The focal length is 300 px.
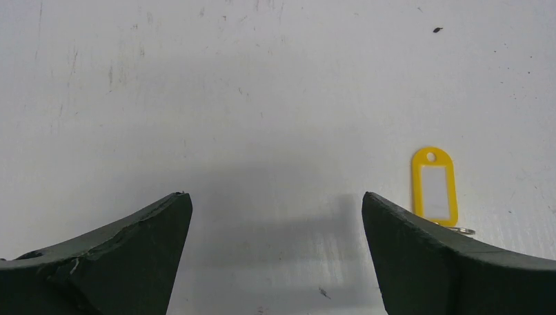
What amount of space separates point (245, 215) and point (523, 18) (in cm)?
22.8

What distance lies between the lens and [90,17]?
23.2 cm

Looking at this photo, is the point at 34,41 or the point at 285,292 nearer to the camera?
the point at 285,292

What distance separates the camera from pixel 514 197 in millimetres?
170

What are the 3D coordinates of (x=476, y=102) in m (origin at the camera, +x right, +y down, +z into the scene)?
(0.127, -0.035, 0.188)

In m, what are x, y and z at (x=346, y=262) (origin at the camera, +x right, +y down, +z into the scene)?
(0.040, 0.059, 0.167)

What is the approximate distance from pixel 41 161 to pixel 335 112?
0.652ft

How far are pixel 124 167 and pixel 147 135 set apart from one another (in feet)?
0.084

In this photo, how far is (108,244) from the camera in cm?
8.3

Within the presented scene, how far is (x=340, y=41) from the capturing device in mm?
208

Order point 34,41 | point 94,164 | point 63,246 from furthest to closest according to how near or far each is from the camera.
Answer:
1. point 34,41
2. point 94,164
3. point 63,246

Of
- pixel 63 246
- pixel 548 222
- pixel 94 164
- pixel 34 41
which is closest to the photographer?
pixel 63 246

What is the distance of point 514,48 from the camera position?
0.644 feet

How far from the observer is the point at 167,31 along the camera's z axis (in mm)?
222

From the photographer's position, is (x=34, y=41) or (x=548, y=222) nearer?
(x=548, y=222)

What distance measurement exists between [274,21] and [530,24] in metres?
0.172

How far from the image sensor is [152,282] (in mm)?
106

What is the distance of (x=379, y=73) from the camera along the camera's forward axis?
199 millimetres

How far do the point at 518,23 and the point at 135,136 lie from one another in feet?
0.879

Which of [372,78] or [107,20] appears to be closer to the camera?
[372,78]

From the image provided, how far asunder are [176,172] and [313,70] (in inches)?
4.43

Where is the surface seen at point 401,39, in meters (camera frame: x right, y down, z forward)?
(0.086, -0.080, 0.205)

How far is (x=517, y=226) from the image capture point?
16.5 centimetres
